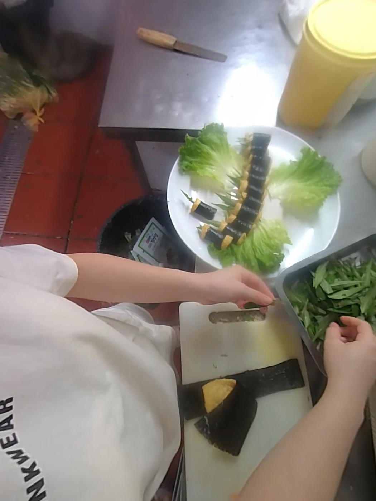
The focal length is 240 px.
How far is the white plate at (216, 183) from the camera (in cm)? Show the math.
Edge pixels: (166, 200), (340, 200)
Physical size ≈ 35.9 cm
Size in the image = 340 − 166 = 174 px
Distance from the camera = focal length × physical size ÷ size in the image = 240 × 35.9 ÷ 174 = 49.5 cm
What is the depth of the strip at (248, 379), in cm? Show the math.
Edge pixels: (179, 405), (300, 369)
Physical size ≈ 21.6 cm
Size in the image = √((300 − 179)² + (405 − 369)²) = 126 px
Distance from the camera = focal length × physical size ÷ size in the image = 240 × 21.6 ÷ 126 = 41.1 cm
